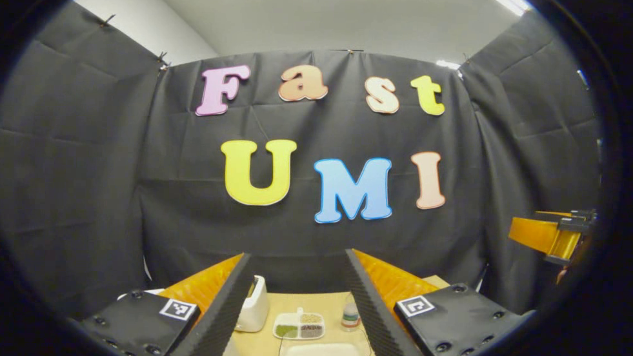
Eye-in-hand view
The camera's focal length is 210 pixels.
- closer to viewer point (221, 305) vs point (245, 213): point (221, 305)
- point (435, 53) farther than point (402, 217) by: 100.8 centimeters
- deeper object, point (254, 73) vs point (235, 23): point (235, 23)
